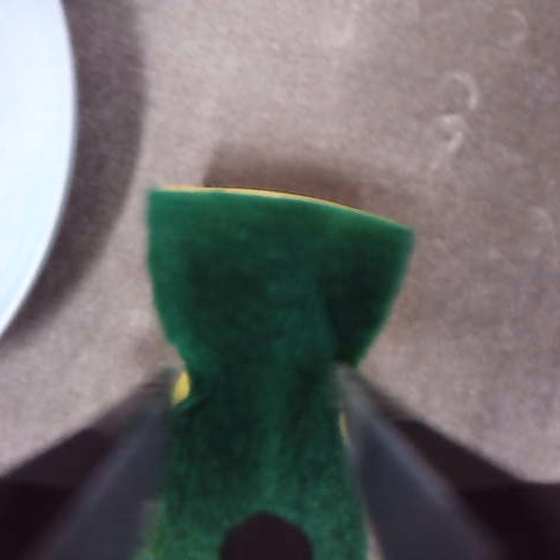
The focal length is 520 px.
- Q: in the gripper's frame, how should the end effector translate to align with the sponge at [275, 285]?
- right 5 mm, then up 25 mm
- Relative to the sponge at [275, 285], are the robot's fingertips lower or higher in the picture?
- lower
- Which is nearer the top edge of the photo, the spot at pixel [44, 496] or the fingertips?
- the fingertips
